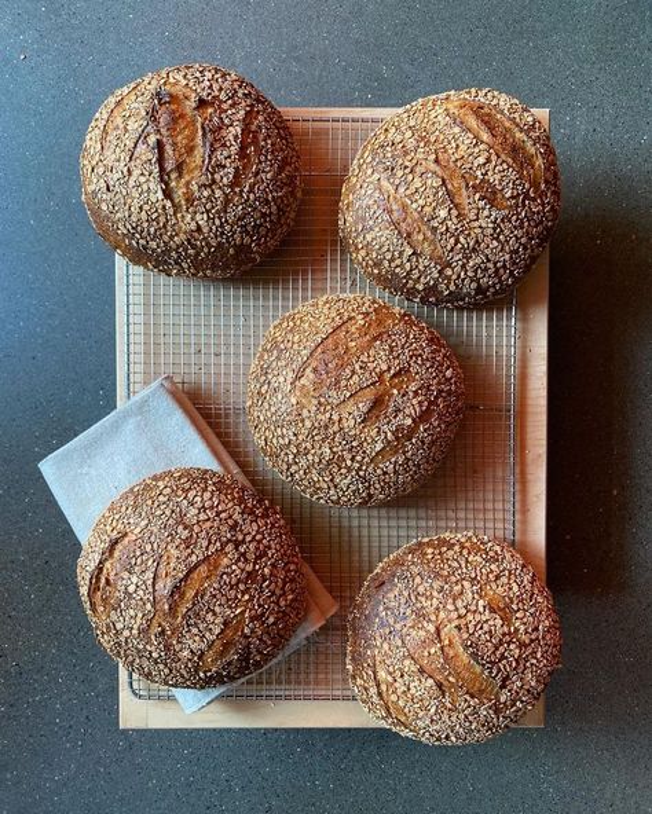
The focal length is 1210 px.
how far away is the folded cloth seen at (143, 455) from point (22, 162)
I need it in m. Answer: 0.373 m
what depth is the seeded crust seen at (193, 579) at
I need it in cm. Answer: 107.4 cm
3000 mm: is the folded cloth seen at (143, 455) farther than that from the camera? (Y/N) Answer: N
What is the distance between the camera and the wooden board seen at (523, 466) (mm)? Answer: 1196 mm
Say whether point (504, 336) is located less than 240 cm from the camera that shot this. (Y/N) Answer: Y
